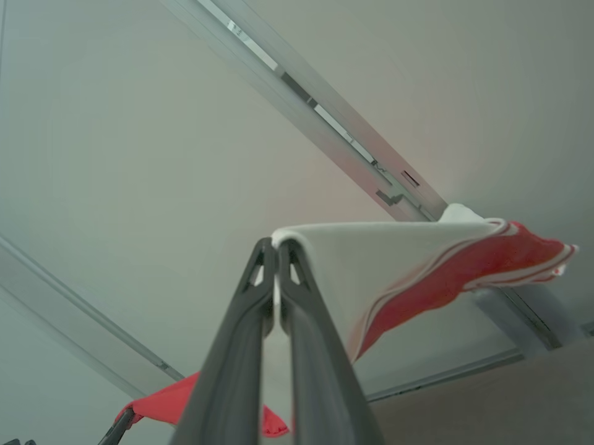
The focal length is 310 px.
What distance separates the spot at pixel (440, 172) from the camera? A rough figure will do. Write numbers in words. Four hundred thirty-six millimetres
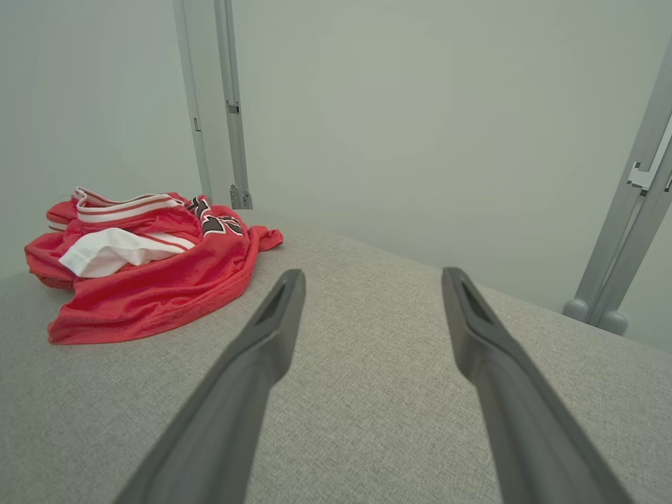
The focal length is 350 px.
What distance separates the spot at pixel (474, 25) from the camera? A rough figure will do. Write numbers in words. Five hundred forty-three millimetres
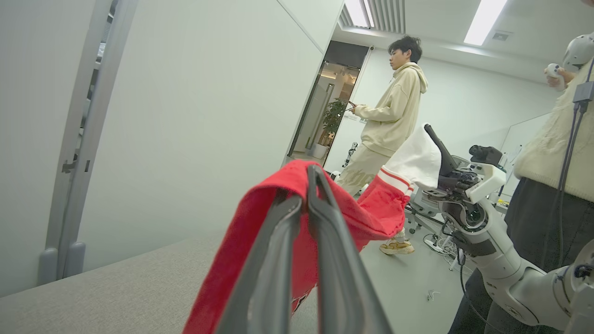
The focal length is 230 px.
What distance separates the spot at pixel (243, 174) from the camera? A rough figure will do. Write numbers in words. One thousand one hundred thirty millimetres
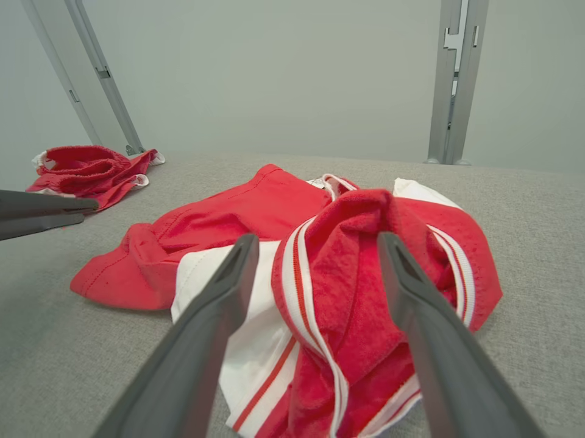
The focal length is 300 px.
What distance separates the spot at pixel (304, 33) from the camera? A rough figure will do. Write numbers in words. Six hundred eight millimetres
